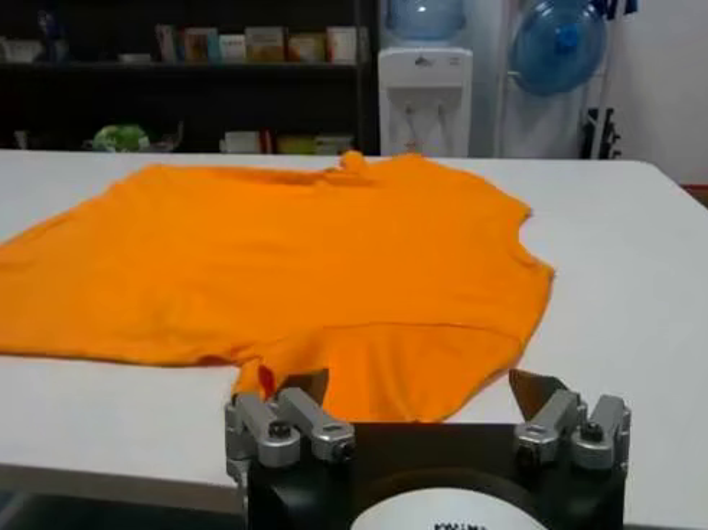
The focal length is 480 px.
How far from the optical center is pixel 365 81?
1.788 metres

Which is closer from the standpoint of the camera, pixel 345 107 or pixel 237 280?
pixel 237 280

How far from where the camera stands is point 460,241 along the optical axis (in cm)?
47.8

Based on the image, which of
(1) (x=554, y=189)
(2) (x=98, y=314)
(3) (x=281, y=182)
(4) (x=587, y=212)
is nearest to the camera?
(2) (x=98, y=314)

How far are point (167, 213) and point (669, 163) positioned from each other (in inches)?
76.83

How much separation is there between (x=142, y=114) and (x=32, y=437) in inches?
82.12

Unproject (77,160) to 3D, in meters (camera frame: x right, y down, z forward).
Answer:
(-0.457, -0.173, 0.835)

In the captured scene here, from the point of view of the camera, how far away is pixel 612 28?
1.343 metres

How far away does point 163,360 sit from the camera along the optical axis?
34.5 cm

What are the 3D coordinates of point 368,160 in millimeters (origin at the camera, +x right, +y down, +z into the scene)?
(24, -165, 759)

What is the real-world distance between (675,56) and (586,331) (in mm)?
1821

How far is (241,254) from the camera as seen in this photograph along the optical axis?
0.486 meters

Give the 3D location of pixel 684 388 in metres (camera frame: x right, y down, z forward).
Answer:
(0.208, 0.078, 0.281)

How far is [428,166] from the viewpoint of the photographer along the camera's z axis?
689 millimetres

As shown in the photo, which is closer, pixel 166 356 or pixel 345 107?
pixel 166 356

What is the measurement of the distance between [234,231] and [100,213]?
0.616ft

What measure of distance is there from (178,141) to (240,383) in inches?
77.29

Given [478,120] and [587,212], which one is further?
[478,120]

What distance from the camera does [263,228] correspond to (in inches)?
21.34

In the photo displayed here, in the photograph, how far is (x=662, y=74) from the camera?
166.5 centimetres

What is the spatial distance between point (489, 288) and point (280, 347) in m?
0.181

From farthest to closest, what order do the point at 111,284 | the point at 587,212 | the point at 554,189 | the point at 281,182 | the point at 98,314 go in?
1. the point at 281,182
2. the point at 554,189
3. the point at 587,212
4. the point at 111,284
5. the point at 98,314

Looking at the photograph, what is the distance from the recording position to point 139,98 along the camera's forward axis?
6.830 feet
